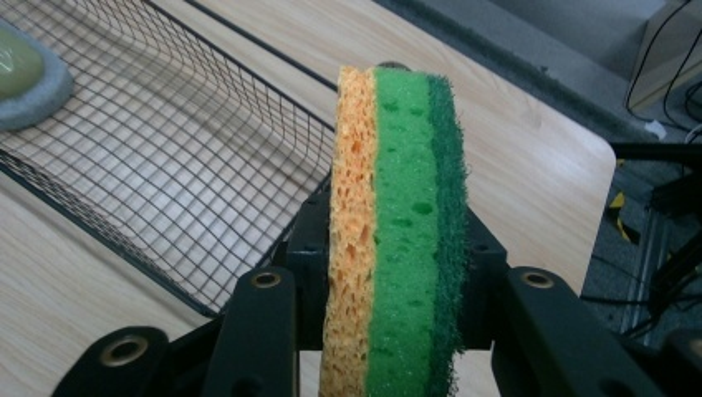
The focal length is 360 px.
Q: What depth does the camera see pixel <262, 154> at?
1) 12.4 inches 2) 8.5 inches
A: 1)
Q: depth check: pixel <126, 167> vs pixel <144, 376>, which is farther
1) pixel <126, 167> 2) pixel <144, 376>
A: 1)
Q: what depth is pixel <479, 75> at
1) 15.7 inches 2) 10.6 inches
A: 1)
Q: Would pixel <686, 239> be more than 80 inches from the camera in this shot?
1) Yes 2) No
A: 2)
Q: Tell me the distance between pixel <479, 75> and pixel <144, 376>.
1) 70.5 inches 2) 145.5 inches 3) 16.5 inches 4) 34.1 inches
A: 3)
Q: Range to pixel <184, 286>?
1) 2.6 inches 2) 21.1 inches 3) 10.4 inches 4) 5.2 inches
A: 3)
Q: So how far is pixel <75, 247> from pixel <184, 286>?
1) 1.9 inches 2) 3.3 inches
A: 2)
